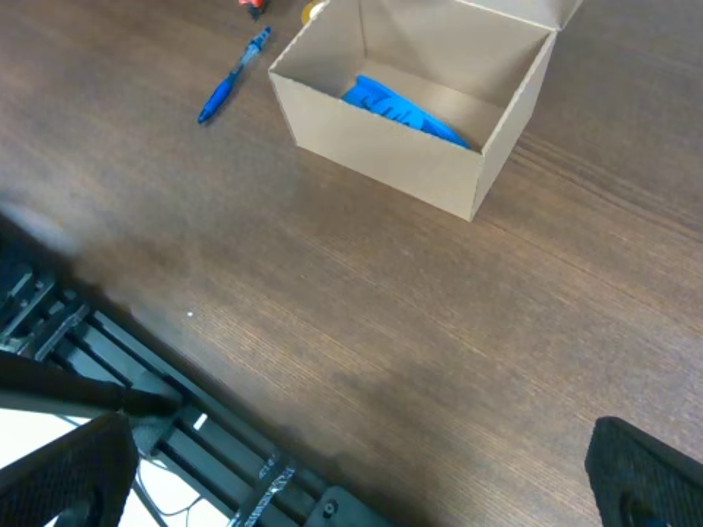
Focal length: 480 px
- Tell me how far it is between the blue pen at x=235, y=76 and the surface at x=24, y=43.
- 12.0 in
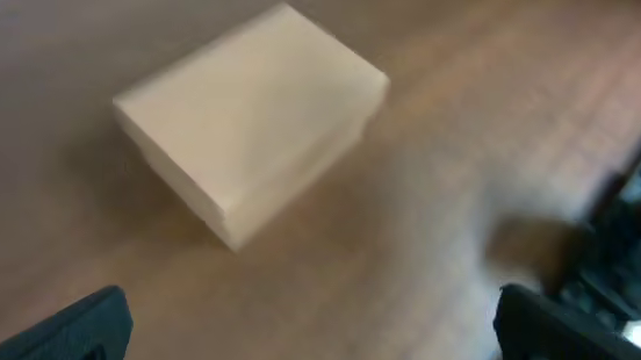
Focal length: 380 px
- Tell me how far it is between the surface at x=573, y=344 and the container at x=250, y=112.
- 10.9 in
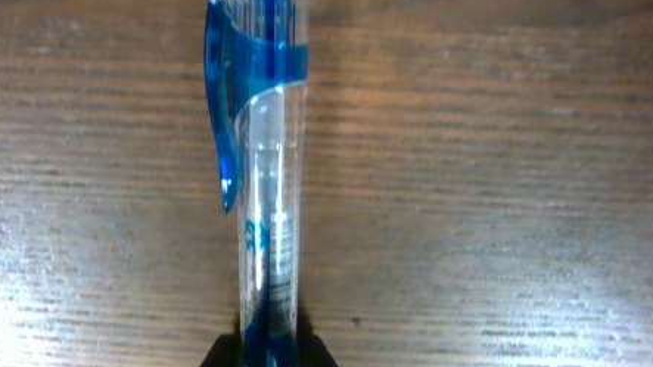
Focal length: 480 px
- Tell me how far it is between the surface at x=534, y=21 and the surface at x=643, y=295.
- 2.3 in
